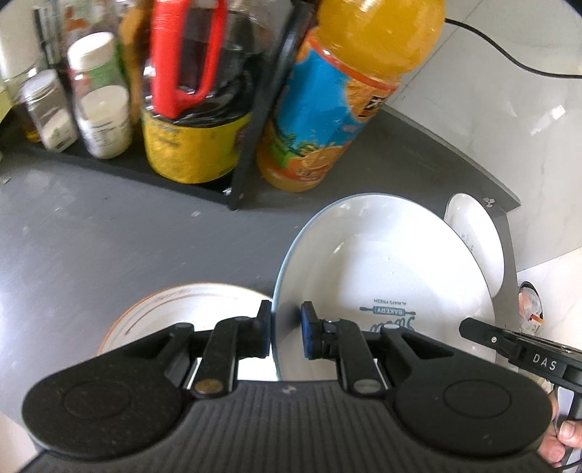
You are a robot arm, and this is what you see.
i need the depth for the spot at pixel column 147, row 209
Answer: 24.1 centimetres
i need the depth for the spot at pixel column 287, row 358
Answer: 13.1 centimetres
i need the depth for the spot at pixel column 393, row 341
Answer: 8.2 centimetres
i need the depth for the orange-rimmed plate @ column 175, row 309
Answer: 20.4 centimetres
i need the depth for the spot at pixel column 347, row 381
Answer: 6.1 centimetres
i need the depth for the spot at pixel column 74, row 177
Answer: 22.2 centimetres
